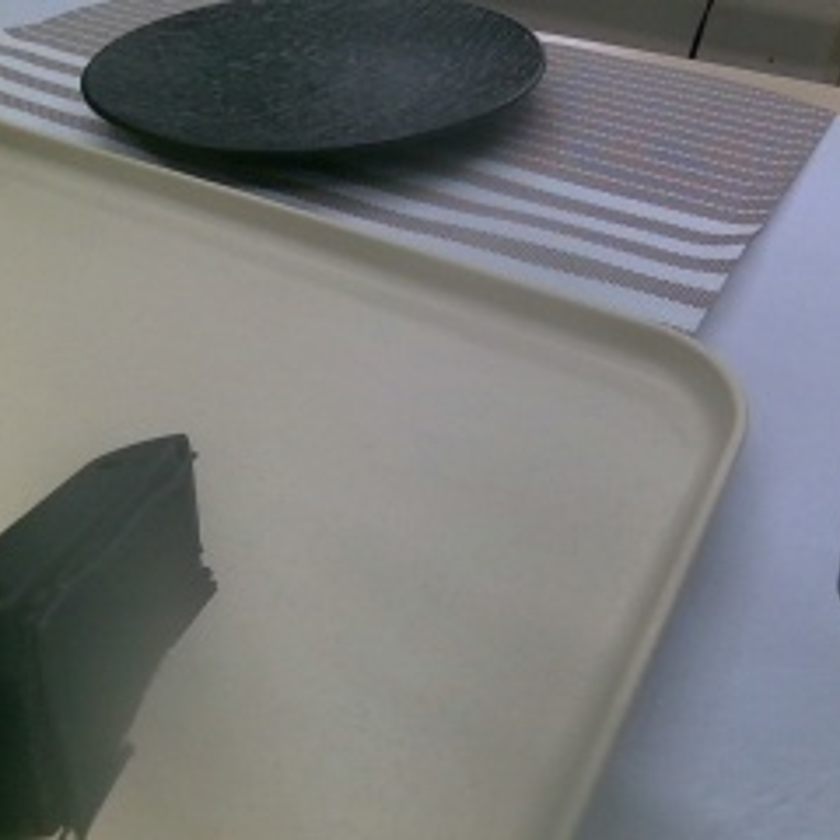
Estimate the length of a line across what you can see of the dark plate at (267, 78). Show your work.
Actual size ~ 19.8 cm
Edge pixels: (82, 77), (537, 77)
Apparent size = 537 - 82 = 455 px
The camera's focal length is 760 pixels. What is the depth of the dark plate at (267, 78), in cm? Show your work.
Depth = focal length * actual size / apparent size = 760 * 19.8 / 455 = 33.1 cm
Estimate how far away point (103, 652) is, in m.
0.068
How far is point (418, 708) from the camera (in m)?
0.143
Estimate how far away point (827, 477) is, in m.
0.186
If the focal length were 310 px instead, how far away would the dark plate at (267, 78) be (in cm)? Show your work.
Depth = focal length * actual size / apparent size = 310 * 19.8 / 455 = 13.5 cm
